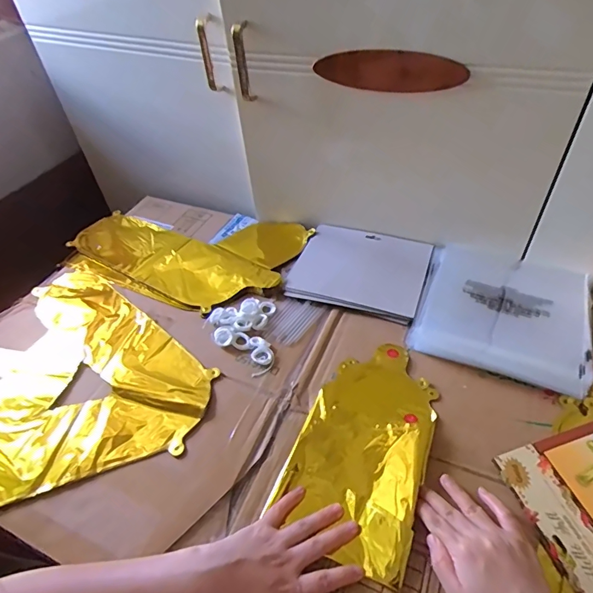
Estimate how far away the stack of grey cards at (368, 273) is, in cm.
67.5
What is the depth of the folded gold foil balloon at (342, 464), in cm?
49.6
